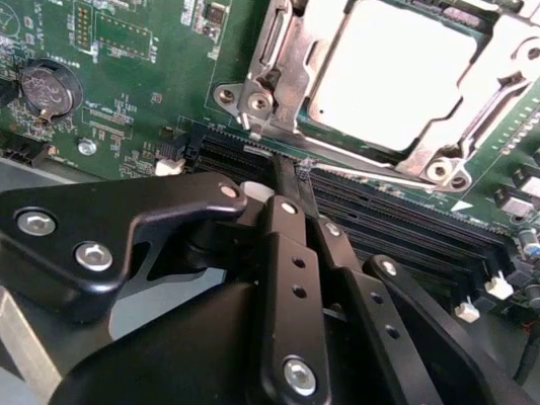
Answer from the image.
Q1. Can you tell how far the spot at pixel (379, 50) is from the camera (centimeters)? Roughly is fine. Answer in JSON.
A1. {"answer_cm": 12}

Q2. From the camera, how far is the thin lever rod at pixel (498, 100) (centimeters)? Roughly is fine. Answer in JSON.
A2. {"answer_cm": 13}

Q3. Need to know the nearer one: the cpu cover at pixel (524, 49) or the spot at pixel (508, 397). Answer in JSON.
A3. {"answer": "spot at pixel (508, 397)"}

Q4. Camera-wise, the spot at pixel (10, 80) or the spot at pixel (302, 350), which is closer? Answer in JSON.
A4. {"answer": "spot at pixel (302, 350)"}

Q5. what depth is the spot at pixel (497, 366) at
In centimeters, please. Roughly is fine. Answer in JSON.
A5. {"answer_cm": 9}

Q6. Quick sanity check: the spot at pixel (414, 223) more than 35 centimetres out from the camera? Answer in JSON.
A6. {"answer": false}

